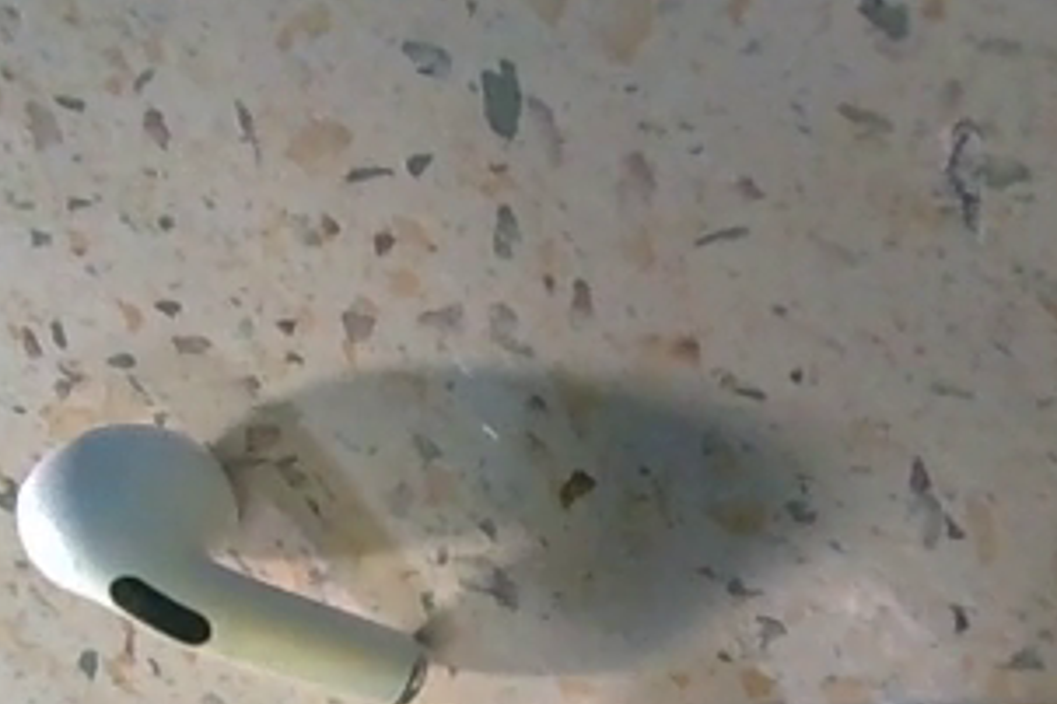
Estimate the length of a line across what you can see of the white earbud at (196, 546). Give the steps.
Real size ≈ 3.2 cm
Opposite edges: (37, 470), (425, 656)
Size in pixels = √((425 − 37)² + (656 − 470)²) = 430 px
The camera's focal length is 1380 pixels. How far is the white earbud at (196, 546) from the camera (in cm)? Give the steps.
Depth = focal length × real size / size in pixels = 1380 × 3.2 / 430 = 10.3 cm
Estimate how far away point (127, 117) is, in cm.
10.1
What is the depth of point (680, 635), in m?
0.10
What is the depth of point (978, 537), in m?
0.10
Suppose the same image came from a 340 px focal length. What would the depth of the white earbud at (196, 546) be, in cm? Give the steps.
Depth = focal length × real size / size in pixels = 340 × 3.2 / 430 = 2.5 cm
